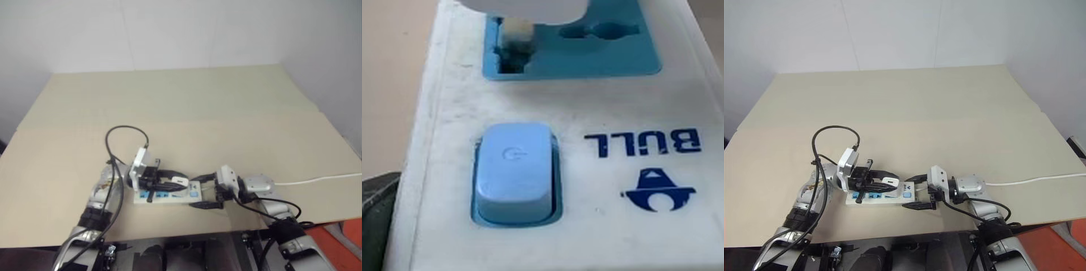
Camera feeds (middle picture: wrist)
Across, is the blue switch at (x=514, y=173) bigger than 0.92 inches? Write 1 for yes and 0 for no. 0
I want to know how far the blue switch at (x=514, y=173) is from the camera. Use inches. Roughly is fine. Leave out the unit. 3
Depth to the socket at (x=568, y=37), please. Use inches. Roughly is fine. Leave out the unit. 4
